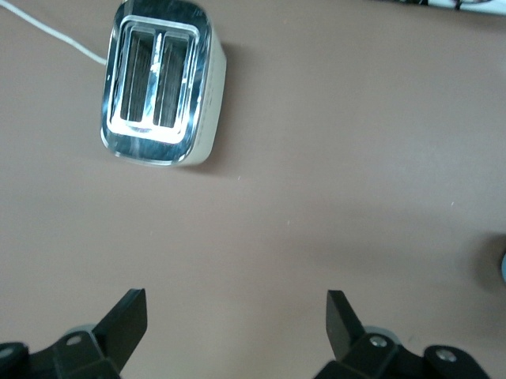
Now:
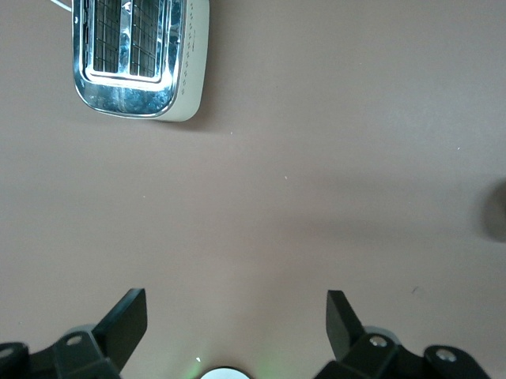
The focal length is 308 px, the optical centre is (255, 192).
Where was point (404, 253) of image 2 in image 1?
[401, 301]
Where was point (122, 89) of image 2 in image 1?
[144, 140]
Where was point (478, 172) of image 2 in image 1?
[471, 226]
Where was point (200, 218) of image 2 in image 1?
[204, 257]
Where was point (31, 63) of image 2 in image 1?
[58, 105]
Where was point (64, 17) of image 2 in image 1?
[93, 67]
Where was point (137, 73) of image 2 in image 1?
[158, 123]
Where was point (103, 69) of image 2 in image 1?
[127, 117]
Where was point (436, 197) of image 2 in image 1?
[432, 248]
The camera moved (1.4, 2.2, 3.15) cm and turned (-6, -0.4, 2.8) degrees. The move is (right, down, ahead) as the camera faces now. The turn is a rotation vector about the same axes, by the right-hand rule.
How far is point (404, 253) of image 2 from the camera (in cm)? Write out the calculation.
Same point in image 1: (401, 301)
Lens distortion: small
With the camera's turn undone = (401, 301) rotated by (6, 0.4, -2.8) degrees = (404, 259)
Disparity in y = 259 − 253 = 6 px, too small to triangulate
Depth ≈ 64.4 cm
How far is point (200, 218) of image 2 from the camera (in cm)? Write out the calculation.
Same point in image 1: (204, 257)
Lens distortion: small
With the camera's turn undone = (204, 257) rotated by (6, 0.4, -2.8) degrees = (209, 226)
Disparity in x = 209 − 200 = 9 px, too small to triangulate
Depth ≈ 64.9 cm
